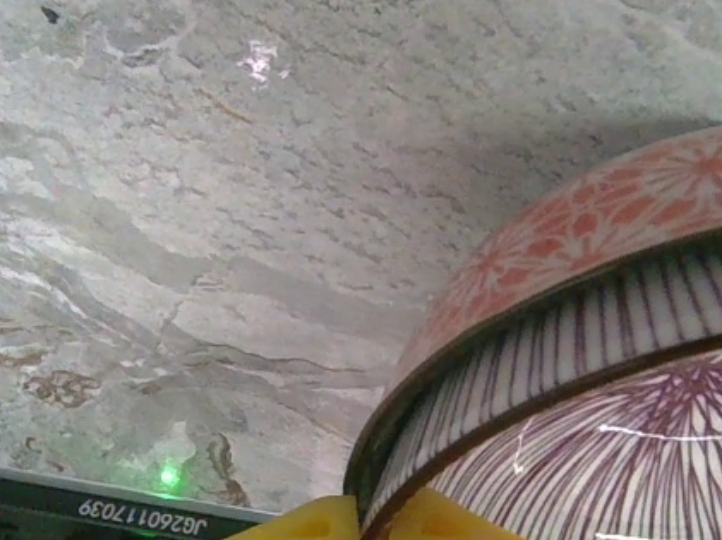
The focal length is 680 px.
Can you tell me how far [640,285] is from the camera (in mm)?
64

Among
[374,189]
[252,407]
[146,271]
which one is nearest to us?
[374,189]

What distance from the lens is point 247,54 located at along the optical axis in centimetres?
11.5

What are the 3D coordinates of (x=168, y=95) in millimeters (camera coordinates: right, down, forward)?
(-35, -32, 123)

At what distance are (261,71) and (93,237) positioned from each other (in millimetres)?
60

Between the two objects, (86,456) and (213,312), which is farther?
(86,456)

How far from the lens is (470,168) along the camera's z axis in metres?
0.125

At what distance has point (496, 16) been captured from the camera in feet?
0.346

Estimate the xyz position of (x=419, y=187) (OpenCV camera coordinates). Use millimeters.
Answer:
(11, -16, 129)

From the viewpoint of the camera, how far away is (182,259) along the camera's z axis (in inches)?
5.92

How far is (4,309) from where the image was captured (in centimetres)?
17.1

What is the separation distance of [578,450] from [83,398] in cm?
13.8

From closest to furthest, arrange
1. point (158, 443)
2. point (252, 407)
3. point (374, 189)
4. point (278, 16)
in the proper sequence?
point (278, 16) < point (374, 189) < point (252, 407) < point (158, 443)

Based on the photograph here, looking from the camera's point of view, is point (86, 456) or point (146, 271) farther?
point (86, 456)

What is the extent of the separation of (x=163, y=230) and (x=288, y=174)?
0.034 meters

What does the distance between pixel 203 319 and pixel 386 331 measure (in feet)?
0.147

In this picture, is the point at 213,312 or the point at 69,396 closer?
the point at 213,312

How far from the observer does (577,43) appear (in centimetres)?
10.6

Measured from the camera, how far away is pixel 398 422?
3.20 inches

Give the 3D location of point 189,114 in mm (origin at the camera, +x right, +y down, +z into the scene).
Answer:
(-32, -29, 125)

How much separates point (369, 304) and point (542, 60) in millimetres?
66

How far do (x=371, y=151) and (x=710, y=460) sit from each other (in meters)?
0.091

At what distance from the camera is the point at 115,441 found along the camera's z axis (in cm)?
20.8
